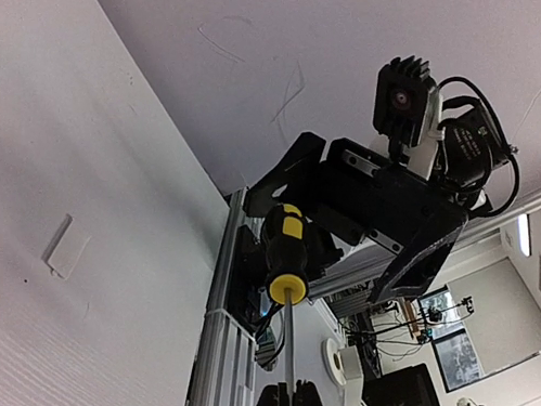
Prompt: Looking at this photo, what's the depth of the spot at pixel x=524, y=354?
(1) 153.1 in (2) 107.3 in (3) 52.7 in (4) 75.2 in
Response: (1)

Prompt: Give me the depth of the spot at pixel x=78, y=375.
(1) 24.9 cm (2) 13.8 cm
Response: (1)

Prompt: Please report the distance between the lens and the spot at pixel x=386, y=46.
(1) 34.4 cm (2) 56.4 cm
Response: (2)

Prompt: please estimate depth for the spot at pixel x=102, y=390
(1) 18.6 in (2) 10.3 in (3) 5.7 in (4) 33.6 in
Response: (2)

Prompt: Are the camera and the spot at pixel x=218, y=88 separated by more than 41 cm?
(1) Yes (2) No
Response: (1)

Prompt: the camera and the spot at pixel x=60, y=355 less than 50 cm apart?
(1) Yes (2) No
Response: (1)

